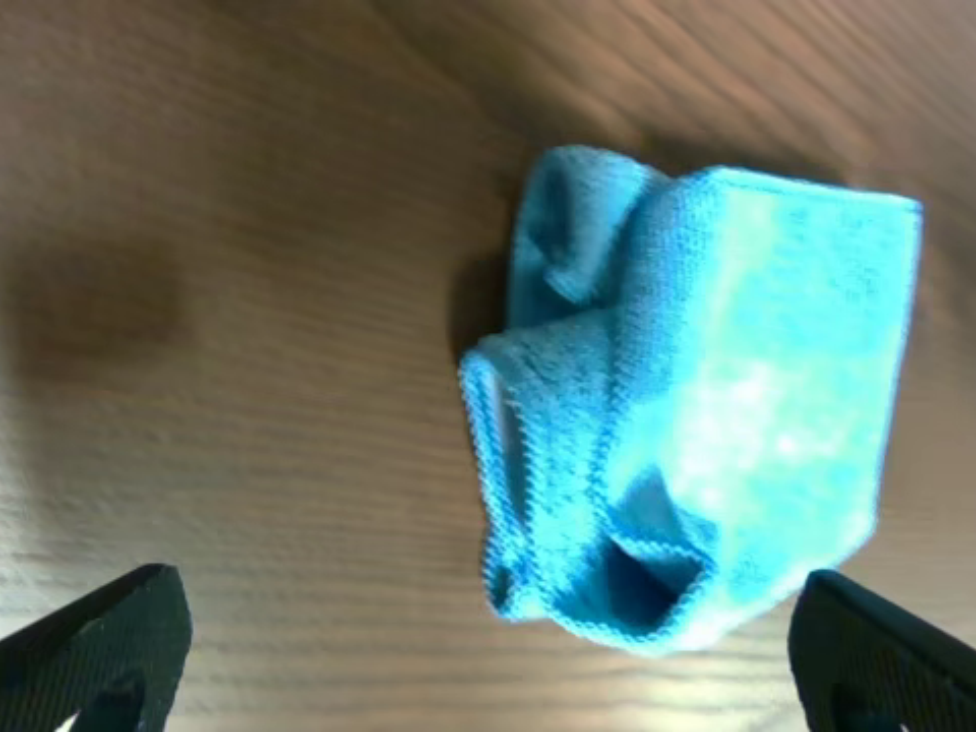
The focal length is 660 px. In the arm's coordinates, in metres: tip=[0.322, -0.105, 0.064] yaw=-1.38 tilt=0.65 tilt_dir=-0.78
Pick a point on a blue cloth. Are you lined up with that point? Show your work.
Blue cloth: at (678, 389)
Where the gripper would land, going straight down: (307, 476)
Error right in the image ≈ 0.081 m
Error up in the image ≈ 0.022 m
Image right, in the arm's axes = (cos(yaw), sin(yaw)) = (cos(-1.38), sin(-1.38)) = (0.190, -0.982)
Image up, in the arm's axes = (-sin(yaw), cos(yaw)) = (0.982, 0.190)
Move = error right * image right + error up * image up = 0.081 * (0.190, -0.982) + 0.022 * (0.982, 0.190) = (0.037, -0.075) m
Goal = tip + move = (0.322, -0.105) + (0.037, -0.075) = (0.359, -0.180) m
Distance to move = sqrt(0.037^2 + (-0.075)^2) = 0.084 m
Lined up (within 0.02 m)? 0.084 >= 0.02, so no
